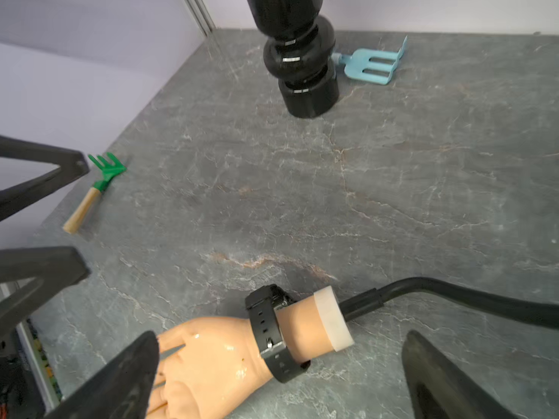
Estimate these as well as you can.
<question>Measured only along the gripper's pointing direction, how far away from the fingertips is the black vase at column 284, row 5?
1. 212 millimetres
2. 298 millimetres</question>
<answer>2. 298 millimetres</answer>
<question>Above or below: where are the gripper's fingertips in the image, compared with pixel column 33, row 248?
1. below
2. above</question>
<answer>1. below</answer>
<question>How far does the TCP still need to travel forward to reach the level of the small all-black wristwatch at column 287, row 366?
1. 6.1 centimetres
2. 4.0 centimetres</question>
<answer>1. 6.1 centimetres</answer>
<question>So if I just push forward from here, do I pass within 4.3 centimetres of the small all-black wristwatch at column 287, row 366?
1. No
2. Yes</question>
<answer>1. No</answer>
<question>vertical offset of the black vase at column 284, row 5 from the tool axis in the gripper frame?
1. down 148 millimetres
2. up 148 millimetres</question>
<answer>2. up 148 millimetres</answer>
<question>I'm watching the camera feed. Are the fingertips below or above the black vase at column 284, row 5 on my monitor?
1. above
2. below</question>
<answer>2. below</answer>
